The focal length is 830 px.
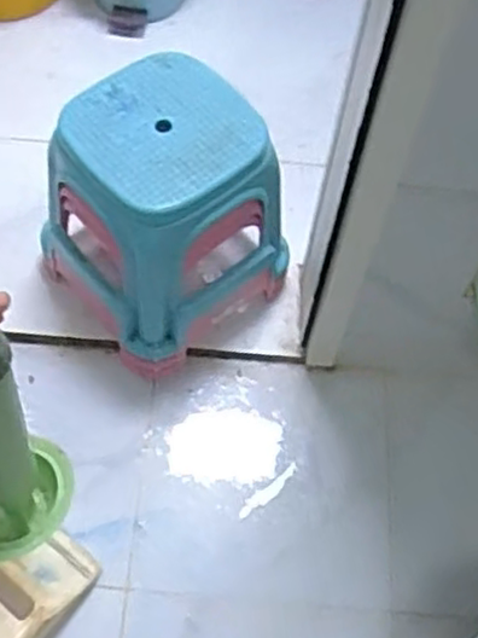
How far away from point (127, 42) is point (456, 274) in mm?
921

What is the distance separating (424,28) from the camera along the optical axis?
2.670ft

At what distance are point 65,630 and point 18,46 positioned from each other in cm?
112.6

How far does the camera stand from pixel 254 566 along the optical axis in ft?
4.297

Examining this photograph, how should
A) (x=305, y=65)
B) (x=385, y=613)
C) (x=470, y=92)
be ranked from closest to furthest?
(x=470, y=92), (x=385, y=613), (x=305, y=65)

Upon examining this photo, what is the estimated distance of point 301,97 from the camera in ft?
5.374

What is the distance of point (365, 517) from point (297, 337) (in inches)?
12.44

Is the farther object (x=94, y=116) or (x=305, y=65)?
(x=305, y=65)

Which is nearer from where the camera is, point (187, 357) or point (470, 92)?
point (470, 92)

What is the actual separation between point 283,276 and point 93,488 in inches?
18.67

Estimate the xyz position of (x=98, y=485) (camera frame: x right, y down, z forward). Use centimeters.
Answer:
(-22.5, 26.2, 134.6)

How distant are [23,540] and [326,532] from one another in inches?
25.03

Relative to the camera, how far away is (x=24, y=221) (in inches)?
58.54

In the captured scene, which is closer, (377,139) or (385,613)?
(377,139)

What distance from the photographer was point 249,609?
50.50 inches

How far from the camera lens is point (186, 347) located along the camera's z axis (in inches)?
56.25

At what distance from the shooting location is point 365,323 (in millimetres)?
1320

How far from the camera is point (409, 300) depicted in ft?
4.085

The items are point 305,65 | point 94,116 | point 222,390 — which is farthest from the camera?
point 305,65

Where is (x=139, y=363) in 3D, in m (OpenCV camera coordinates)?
(-0.170, 0.073, 1.421)

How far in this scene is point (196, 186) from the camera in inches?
43.99

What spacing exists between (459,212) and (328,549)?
0.574 m

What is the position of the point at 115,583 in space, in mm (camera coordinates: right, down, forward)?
(-187, 394, 1285)
